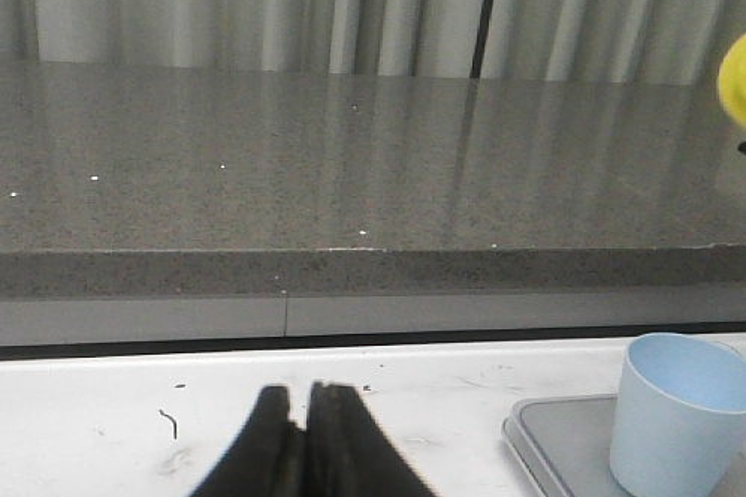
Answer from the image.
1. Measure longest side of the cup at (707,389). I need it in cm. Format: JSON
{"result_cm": 10.1}
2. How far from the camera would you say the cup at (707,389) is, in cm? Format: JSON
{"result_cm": 42.6}
